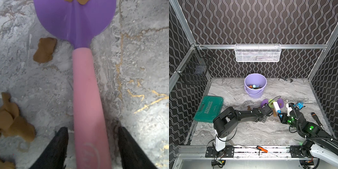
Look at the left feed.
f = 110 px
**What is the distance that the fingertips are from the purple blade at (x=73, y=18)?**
9.9 cm

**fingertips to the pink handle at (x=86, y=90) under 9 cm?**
yep

